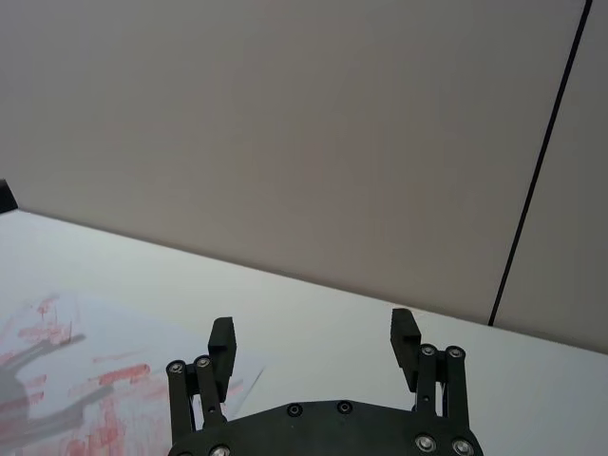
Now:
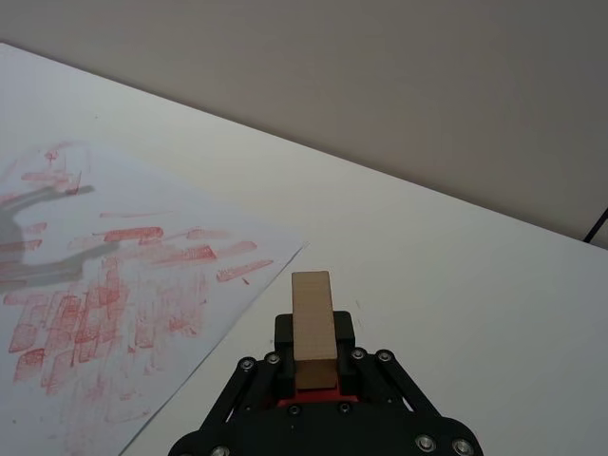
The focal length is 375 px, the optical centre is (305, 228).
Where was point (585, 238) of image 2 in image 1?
[489, 322]
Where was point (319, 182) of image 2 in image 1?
[275, 304]
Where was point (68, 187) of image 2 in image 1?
[62, 338]
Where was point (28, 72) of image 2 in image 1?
[11, 229]
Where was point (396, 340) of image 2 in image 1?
hidden
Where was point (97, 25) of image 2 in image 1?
[76, 185]
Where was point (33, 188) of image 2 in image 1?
[30, 343]
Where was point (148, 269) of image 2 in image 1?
[140, 405]
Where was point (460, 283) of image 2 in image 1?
[393, 377]
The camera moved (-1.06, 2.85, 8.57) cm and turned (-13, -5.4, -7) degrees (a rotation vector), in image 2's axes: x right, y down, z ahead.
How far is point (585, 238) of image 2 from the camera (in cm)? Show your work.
Match in image 1: (489, 322)
Lens distortion: small
With the camera's turn undone = (489, 322) rotated by (13, 5.4, 7) degrees = (519, 262)
Parallax in x = 519 - 585 = -66 px
Pixels from centre = 519 - 305 = 214 px
Depth = (focal length * move right - pixels from centre * move ahead) / parallax = (375 * (-1.06) - 214 * 8.57) / (-66) = (-397.5 - 1833.98) / (-66) = -2231.48 / (-66) = 33.8 cm
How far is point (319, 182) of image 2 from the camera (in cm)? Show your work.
Match in image 1: (275, 304)
Lens distortion: small
With the camera's turn undone = (275, 304) rotated by (13, 5.4, 7) degrees = (307, 216)
Parallax in y = 216 - 182 = 34 px
Pixels from centre = 216 - 228 = -12 px
Depth = (focal length * move down - pixels from centre * move ahead) / parallax = (375 * 2.85 - (-12) * 8.57) / 34 = (1068.75 - (-102.84)) / 34 = 1171.59 / 34 = 34.5 cm
